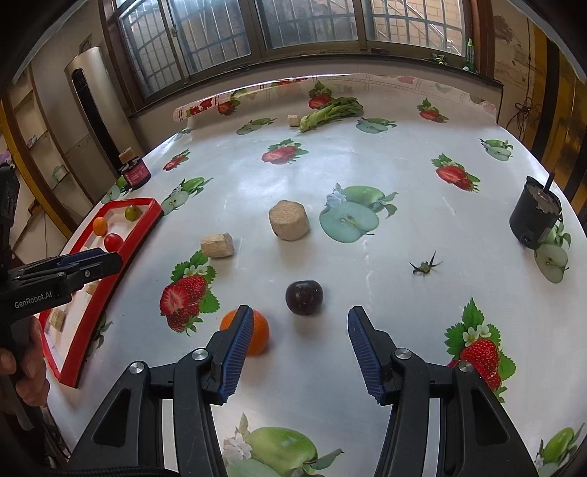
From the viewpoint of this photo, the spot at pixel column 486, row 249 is 17.2cm away.
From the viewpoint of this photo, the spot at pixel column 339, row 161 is 29.4cm away.
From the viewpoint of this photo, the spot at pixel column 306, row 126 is 37.1cm away.
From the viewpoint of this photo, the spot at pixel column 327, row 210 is 23.6cm away.
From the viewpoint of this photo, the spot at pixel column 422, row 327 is 14.6cm away.
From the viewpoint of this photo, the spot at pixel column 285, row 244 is 21.7cm away.
